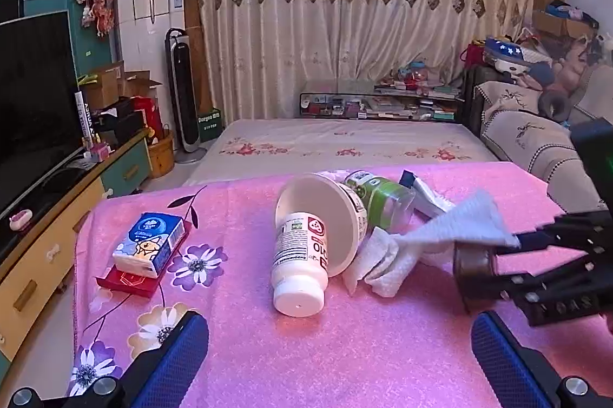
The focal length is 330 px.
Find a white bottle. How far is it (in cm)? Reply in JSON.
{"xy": [298, 278], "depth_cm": 24.7}
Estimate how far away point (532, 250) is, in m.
0.250
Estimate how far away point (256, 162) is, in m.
1.730
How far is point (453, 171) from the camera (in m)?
0.435
